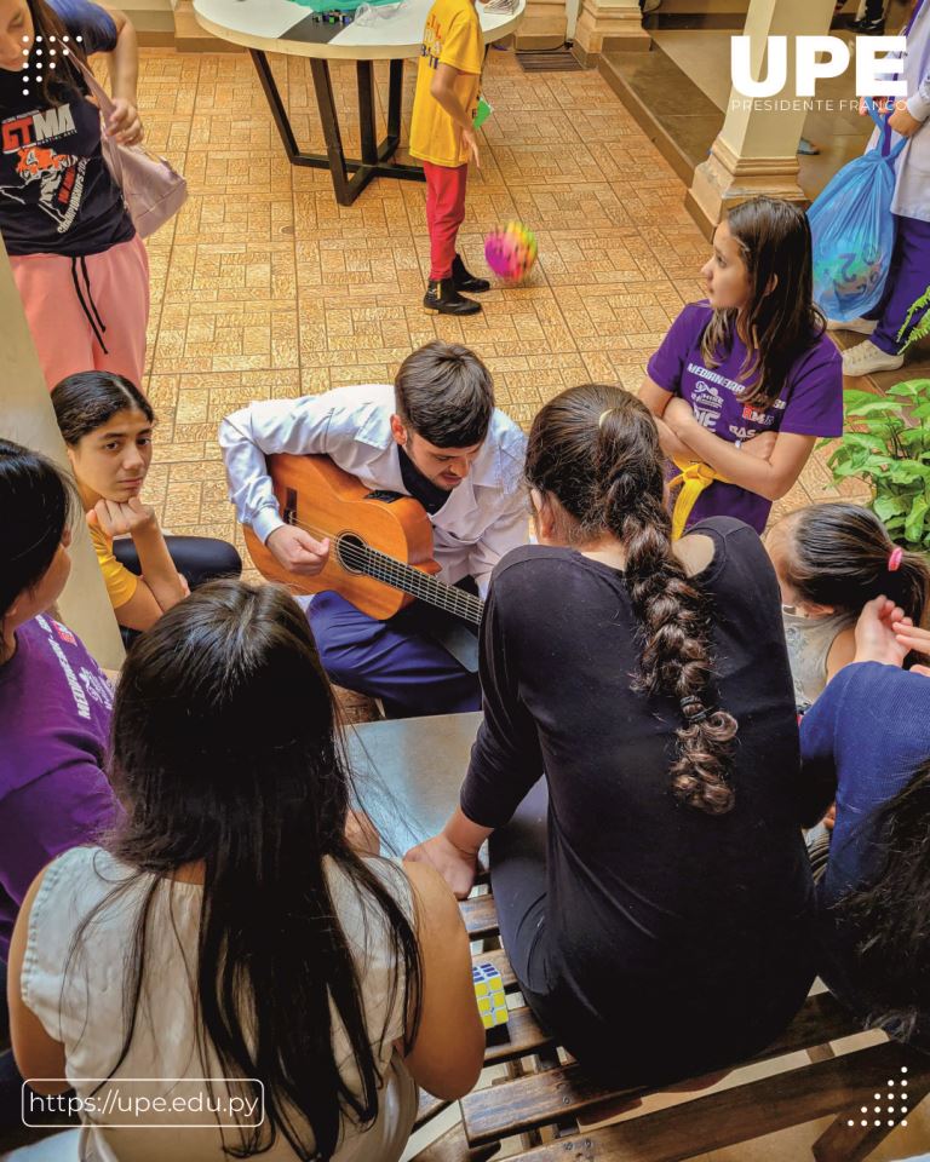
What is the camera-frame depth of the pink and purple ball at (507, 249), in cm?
457.8
